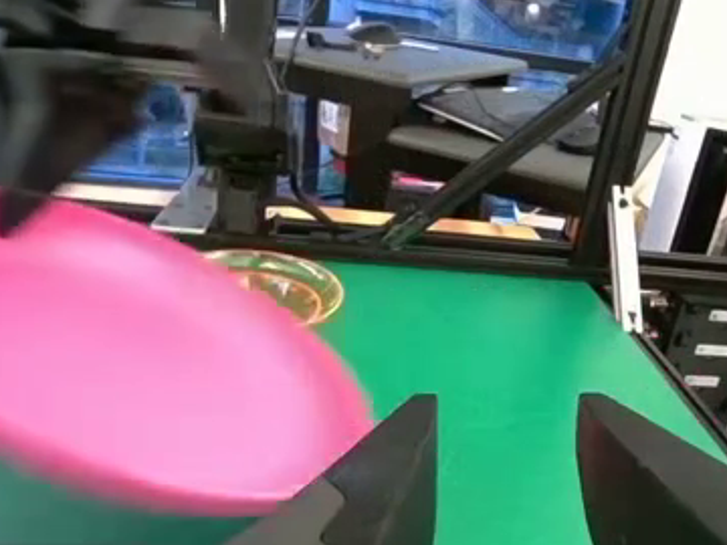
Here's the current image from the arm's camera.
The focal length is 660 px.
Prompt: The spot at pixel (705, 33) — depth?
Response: Somewhere near 273.7 centimetres.

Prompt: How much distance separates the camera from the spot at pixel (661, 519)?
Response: 6.9 centimetres from the camera.

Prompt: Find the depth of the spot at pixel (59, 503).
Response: 30.9 centimetres.

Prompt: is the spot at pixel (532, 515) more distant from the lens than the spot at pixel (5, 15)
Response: yes

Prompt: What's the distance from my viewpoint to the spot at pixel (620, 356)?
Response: That's 53.4 centimetres.

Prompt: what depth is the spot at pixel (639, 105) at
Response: It's roughly 60.1 centimetres from the lens.

